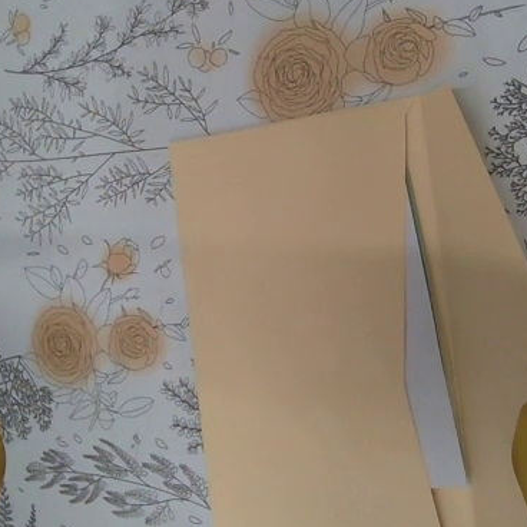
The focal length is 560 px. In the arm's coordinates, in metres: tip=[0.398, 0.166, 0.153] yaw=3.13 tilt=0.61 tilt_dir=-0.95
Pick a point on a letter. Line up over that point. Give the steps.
Letter: pixel (427, 380)
Going straight down, the gripper lands at: (386, 324)
Offset right in the picture ≈ 0.014 m
Offset up in the picture ≈ -0.021 m
Picture right, in the arm's axes = (cos(yaw), sin(yaw)) = (cos(3.13), sin(3.13)) = (-1.000, 0.012)
Picture up, in the arm's axes = (-sin(yaw), cos(yaw)) = (-0.012, -1.000)
Move = offset right × picture right + offset up × picture up = 0.014 × (-1.000, 0.012) + (-0.021) × (-0.012, -1.000) = (-0.014, 0.021) m
New position = tip + move = (0.398, 0.166) + (-0.014, 0.021) = (0.384, 0.187) m
Length of the move = √((-0.014)² + 0.021²) = 0.025 m
Lined up before the move (within 0.02 m)? 0.025 ≥ 0.02, so no
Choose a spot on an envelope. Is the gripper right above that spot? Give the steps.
Envelope: pixel (289, 338)
Going straight down, the gripper lands at: (386, 324)
Offset right in the picture ≈ -0.040 m
Offset up in the picture ≈ -0.007 m
Picture right, in the arm's axes = (cos(yaw), sin(yaw)) = (cos(3.13), sin(3.13)) = (-1.000, 0.012)
Picture up, in the arm's axes = (-sin(yaw), cos(yaw)) = (-0.012, -1.000)
Move = offset right × picture right + offset up × picture up = -0.040 × (-1.000, 0.012) + (-0.007) × (-0.012, -1.000) = (0.040, 0.007) m
New position = tip + move = (0.398, 0.166) + (0.040, 0.007) = (0.438, 0.173) m
Length of the move = √(0.040² + 0.007²) = 0.041 m
Lined up (within 0.02 m)? 0.041 ≥ 0.02, so no
